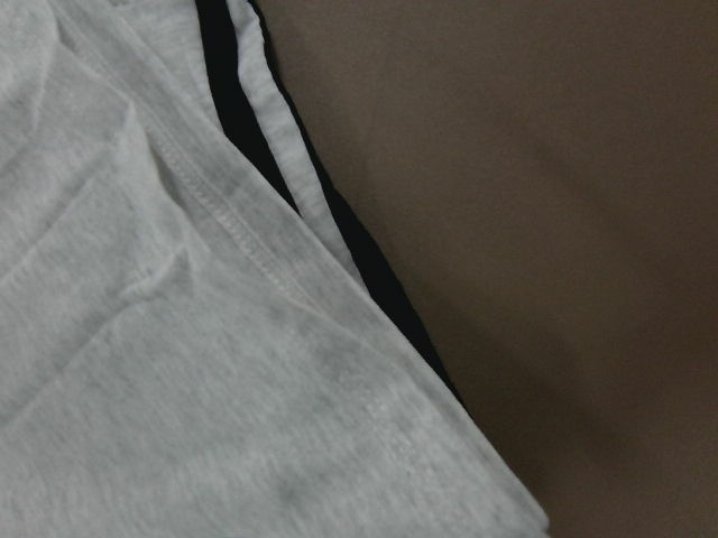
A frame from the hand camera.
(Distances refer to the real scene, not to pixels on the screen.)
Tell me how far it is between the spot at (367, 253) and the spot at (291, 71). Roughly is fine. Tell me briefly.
About 65 mm, straight-line.

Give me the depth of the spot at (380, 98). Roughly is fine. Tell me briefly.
Looks like 166 mm.

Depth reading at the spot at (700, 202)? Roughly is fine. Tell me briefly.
155 mm.

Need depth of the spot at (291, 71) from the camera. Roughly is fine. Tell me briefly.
Looks like 170 mm.

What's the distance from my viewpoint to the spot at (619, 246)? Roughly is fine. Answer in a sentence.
It's about 157 mm away.

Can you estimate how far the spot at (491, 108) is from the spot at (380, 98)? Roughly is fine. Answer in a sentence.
My estimate is 35 mm.

